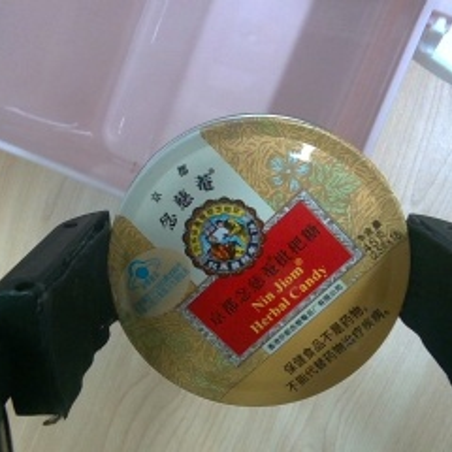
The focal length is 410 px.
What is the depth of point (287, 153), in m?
0.08
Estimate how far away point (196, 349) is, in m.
0.09
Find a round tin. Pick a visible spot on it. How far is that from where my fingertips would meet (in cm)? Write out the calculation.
Where the fingertips would meet: at (253, 253), depth: about 11.4 cm
Round tin: at (258, 262), depth: about 8.7 cm
Ahead = object depth - fingertip depth = 8.7 - 11.4 = -2.7 cm
Right of the fingertips: about -0.1 cm
Down from the fingertips: about 0.0 cm
Distance = sqrt(ahead^2 + right^2 + down^2) = sqrt((-2.7)^2 + (-0.1)^2 + 0.0^2) = 2.7 cm
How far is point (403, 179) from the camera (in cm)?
25.0
